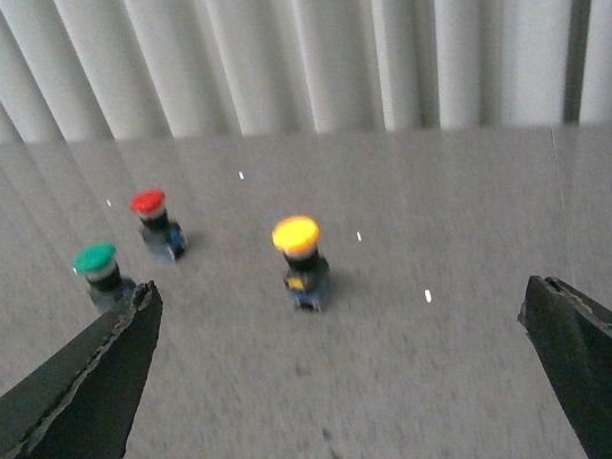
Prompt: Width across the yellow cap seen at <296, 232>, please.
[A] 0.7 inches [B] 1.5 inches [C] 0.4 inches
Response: [B] 1.5 inches

